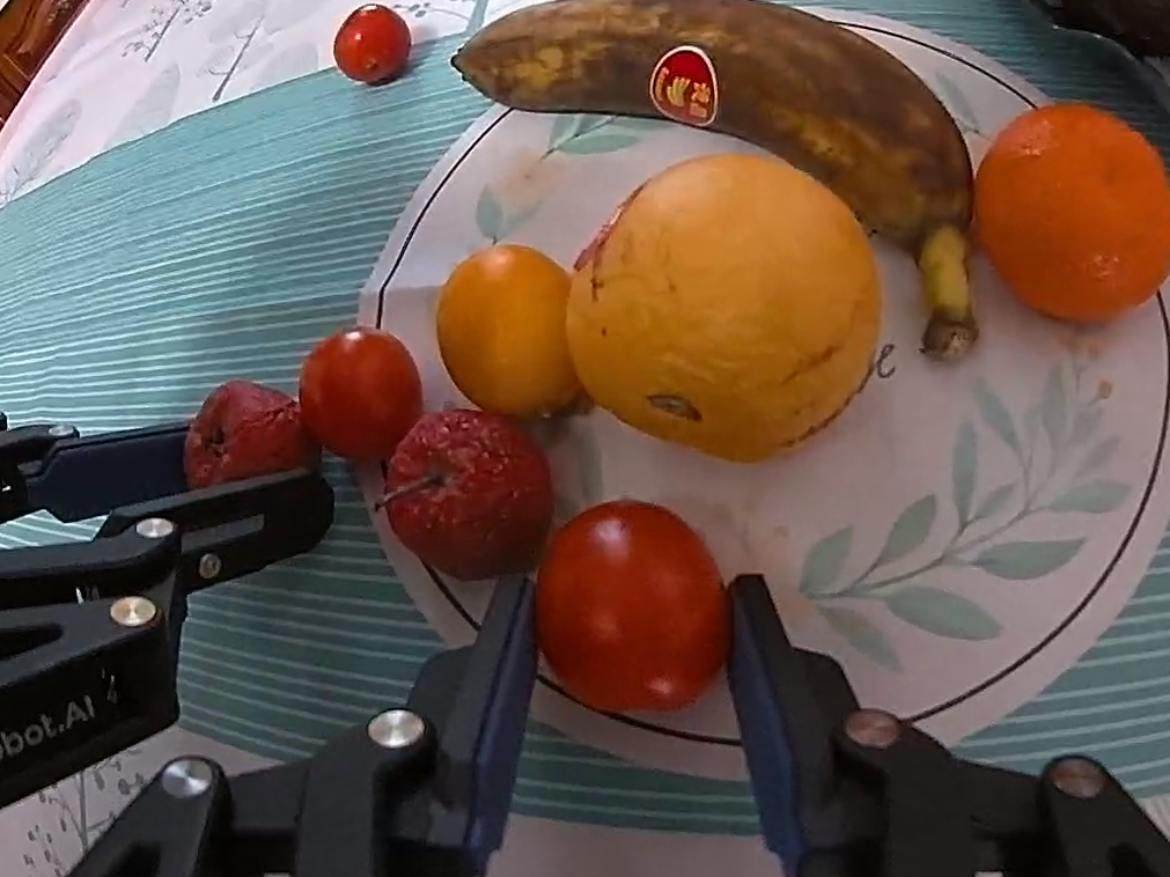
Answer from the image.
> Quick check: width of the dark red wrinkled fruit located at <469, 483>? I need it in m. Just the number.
0.031
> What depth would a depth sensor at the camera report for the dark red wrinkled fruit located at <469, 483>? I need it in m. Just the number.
0.122
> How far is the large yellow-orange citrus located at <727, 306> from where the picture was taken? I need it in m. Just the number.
0.103
